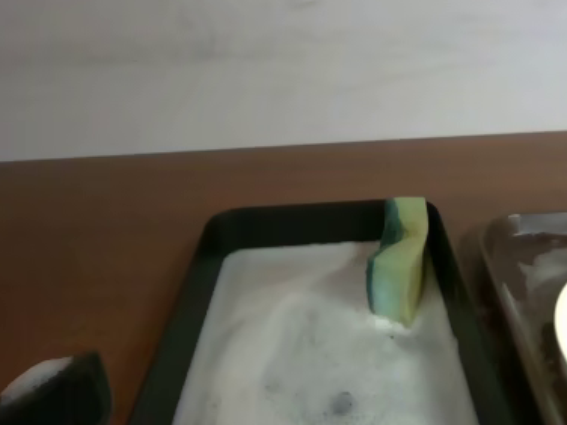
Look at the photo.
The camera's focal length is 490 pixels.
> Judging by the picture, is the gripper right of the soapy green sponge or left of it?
left
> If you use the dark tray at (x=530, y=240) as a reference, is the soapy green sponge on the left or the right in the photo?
left
